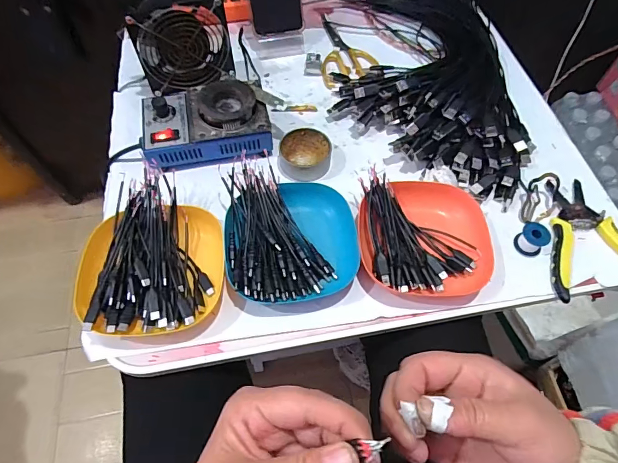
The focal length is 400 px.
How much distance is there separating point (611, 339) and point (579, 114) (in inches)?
25.70

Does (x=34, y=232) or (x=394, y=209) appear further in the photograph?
(x=34, y=232)

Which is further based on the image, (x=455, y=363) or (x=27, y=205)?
(x=27, y=205)

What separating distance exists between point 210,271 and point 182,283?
0.032 meters

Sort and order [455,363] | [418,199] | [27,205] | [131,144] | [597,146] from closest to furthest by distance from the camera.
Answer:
[455,363], [418,199], [131,144], [597,146], [27,205]

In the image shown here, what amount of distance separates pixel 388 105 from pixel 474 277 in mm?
241

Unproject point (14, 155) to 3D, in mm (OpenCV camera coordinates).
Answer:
(-689, -177, 968)

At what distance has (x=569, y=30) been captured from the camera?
31.13 inches

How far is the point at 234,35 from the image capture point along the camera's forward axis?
2.080 ft

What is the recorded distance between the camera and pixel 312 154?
0.512 meters

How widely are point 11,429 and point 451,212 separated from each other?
99.7cm

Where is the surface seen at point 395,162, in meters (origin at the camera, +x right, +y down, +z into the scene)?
(0.111, -0.087, 0.510)

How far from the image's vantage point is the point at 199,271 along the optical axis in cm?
43.2

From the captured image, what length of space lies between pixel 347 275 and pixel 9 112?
81.3cm

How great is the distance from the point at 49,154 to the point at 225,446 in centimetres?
94.7

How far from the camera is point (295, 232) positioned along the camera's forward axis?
1.429 ft

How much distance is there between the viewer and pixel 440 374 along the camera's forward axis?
0.245 metres

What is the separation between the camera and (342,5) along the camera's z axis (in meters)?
0.674

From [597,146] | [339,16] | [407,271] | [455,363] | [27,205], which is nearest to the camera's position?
[455,363]

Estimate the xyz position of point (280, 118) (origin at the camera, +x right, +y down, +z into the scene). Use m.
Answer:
(-0.039, -0.153, 0.549)

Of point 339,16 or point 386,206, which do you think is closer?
point 386,206

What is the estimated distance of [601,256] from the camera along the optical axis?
0.449m

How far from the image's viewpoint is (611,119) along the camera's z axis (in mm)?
949
